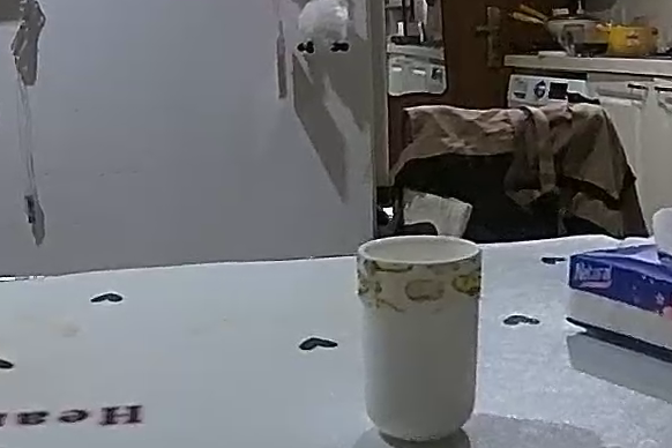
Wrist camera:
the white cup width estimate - 0.061 m
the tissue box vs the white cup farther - the tissue box
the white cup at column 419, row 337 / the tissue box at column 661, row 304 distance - 0.205 m
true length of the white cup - 0.114 m
